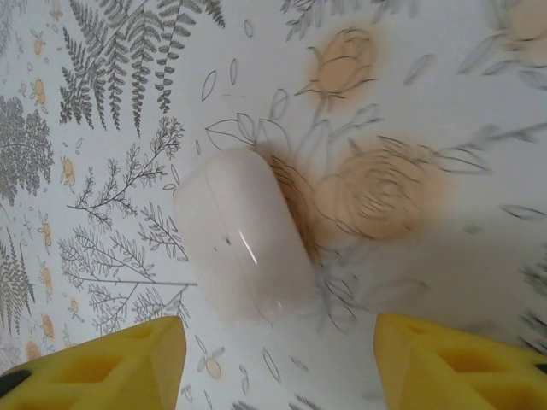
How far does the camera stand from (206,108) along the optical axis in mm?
132

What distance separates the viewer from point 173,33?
138mm

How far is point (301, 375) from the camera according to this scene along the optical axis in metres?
0.12

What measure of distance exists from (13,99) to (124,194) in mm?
151

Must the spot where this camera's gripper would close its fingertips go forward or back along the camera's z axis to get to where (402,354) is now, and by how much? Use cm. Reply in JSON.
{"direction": "back", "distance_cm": 1.8}

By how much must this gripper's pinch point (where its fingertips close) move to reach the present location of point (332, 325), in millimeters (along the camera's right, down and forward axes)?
(18, 5, 18)

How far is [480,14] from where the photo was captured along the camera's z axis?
7.8cm

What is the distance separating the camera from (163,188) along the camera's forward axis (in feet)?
0.50

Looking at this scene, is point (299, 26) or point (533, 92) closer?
point (533, 92)

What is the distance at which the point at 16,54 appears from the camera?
22.8 centimetres

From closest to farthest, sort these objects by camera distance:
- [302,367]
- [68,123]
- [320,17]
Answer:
[320,17] < [302,367] < [68,123]

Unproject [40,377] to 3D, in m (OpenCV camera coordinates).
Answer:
(-0.044, 0.032, 0.061)

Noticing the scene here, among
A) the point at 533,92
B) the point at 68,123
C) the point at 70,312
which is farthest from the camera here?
the point at 70,312

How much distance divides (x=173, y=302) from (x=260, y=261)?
81mm

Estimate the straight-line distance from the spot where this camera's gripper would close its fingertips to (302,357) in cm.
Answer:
3.4

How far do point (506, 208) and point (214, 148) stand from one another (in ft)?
0.32

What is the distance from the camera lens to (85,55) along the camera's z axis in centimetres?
17.8

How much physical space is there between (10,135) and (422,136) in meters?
0.30

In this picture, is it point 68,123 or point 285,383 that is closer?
point 285,383

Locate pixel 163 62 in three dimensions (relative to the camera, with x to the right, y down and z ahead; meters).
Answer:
(-0.049, -0.061, 0.143)

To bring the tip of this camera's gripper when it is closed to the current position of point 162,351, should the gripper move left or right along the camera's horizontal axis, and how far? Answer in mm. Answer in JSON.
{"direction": "left", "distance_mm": 28}

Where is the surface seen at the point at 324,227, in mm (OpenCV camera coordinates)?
(16, 7, 108)

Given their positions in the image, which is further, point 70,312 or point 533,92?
point 70,312

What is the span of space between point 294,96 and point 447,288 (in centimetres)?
7.3

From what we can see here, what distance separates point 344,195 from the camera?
4.06 inches

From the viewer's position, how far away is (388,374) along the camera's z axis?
0.09 metres
